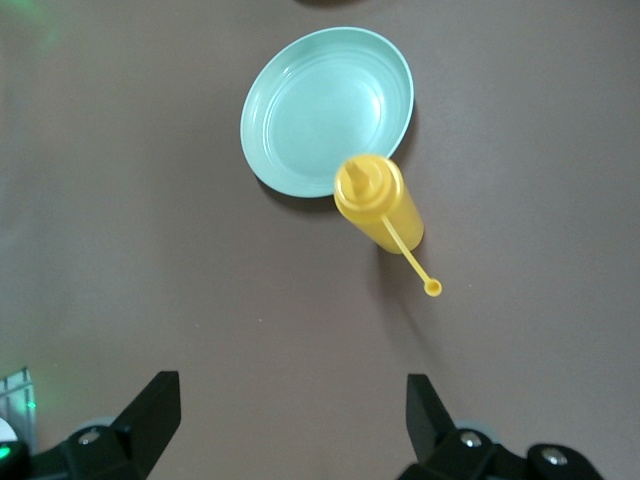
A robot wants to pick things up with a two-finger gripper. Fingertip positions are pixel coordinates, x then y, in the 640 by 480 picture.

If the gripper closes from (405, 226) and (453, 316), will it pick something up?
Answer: No

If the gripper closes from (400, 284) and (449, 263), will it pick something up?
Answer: Yes

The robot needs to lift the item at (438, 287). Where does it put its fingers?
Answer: [[404, 283], [439, 261]]

